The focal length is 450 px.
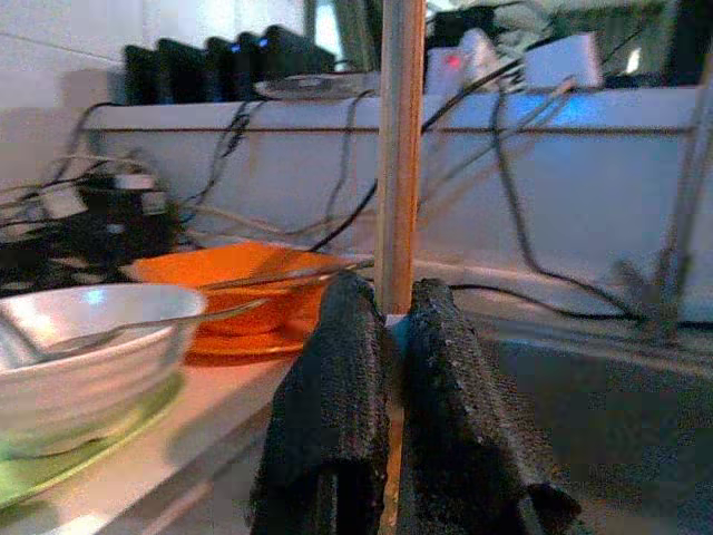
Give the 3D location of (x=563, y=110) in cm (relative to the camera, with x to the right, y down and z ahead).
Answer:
(21.2, -15.7, 45.0)

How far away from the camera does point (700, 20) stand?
46.7cm

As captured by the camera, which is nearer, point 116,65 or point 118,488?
point 118,488

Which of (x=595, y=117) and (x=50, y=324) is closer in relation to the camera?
(x=50, y=324)

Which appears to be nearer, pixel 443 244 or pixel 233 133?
pixel 443 244

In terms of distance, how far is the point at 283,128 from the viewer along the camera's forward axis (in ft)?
1.995

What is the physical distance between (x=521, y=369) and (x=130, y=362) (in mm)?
352

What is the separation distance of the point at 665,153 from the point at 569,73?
0.397 feet

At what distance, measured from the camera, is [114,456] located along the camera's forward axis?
25.5cm

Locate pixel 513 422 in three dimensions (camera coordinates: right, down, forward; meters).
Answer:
(0.022, 0.021, 0.060)

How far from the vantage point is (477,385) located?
2.53 inches

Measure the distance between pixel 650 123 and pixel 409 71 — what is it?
0.453 meters

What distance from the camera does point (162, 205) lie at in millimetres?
700

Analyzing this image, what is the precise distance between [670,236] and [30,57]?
918 millimetres

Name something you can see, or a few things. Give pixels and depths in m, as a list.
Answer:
- thin wooden chopstick [399,155]: 0.076 m

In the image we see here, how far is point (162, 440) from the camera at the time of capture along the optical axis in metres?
0.270

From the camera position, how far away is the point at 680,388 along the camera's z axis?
383 millimetres

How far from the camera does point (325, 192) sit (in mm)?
596
